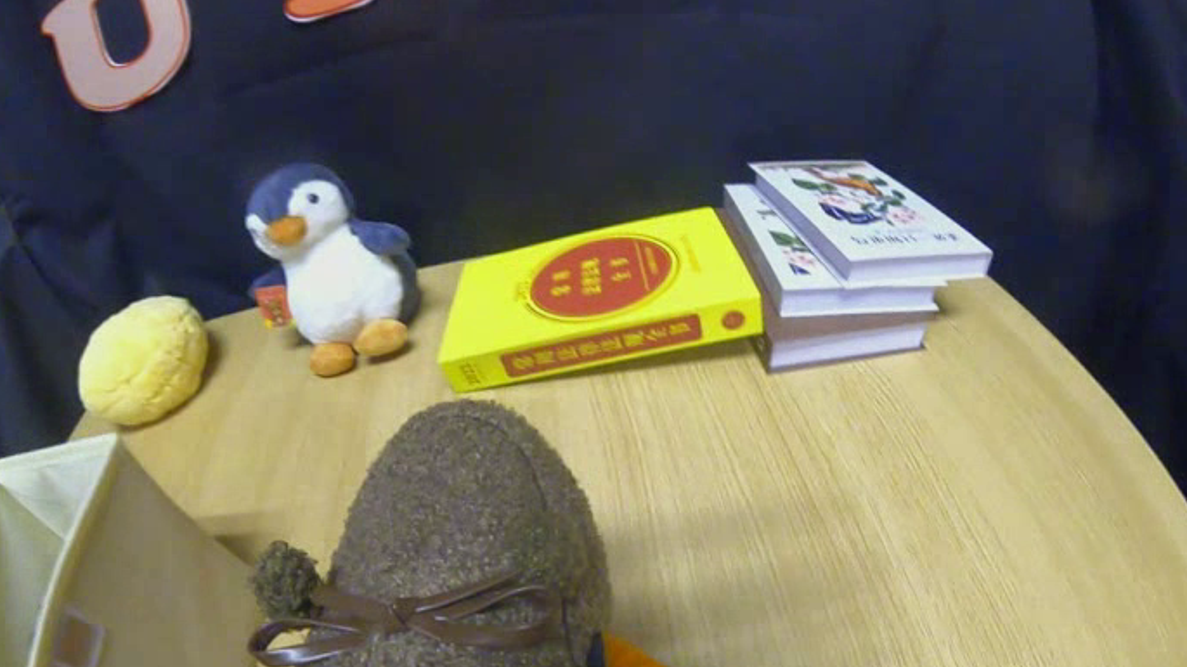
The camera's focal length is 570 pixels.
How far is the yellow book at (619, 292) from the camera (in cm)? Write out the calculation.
True size ≈ 26.4 cm
Endpoints: (446, 327), (745, 268)
Size in pixels = √((745 − 446)² + (327 − 268)²) = 305 px
Distance from the camera = focal length × true size ÷ size in pixels = 570 × 26.4 ÷ 305 = 49.3 cm
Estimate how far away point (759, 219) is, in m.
0.522
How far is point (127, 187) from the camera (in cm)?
61.5
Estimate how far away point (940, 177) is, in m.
0.588
